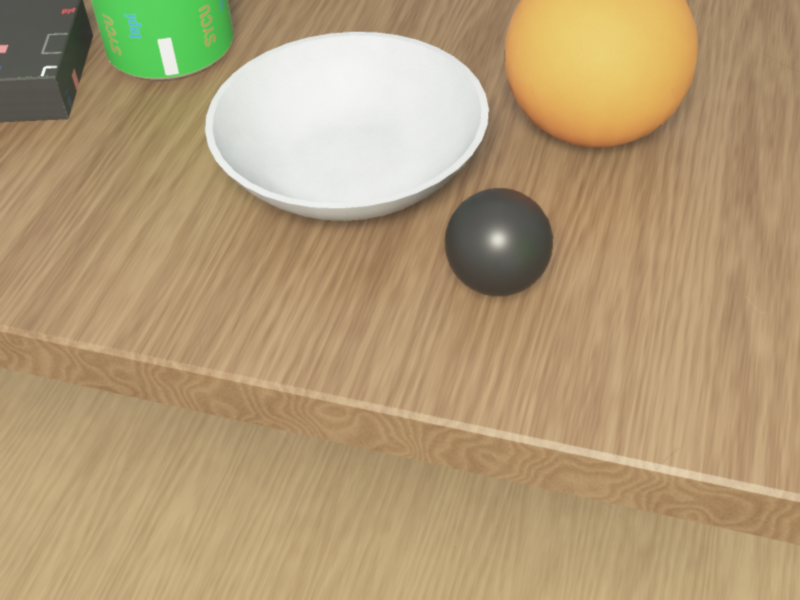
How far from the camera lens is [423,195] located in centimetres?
44.9

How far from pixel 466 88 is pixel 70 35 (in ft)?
0.663

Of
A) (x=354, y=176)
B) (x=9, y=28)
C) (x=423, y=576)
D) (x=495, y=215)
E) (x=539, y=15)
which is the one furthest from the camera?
(x=423, y=576)

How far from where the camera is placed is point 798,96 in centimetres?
52.4

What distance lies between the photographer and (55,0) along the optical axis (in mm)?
561

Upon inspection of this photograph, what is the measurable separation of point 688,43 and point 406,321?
16.8 cm

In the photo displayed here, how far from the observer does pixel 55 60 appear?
1.721ft

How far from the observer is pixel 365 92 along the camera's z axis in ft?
1.710

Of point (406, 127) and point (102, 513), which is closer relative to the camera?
point (406, 127)

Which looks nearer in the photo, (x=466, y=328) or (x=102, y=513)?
(x=466, y=328)

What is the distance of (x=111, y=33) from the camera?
53.6 centimetres

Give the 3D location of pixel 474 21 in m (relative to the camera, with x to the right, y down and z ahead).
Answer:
(0.039, -0.146, 0.578)

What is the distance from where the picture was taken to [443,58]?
1.649ft

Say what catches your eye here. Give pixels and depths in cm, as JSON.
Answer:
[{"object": "ball", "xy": [498, 242], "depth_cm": 41.3}]

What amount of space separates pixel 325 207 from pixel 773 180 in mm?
201

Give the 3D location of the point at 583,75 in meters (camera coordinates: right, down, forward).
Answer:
(0.075, -0.092, 0.452)

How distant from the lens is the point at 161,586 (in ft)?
3.577

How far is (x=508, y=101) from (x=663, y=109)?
0.288ft
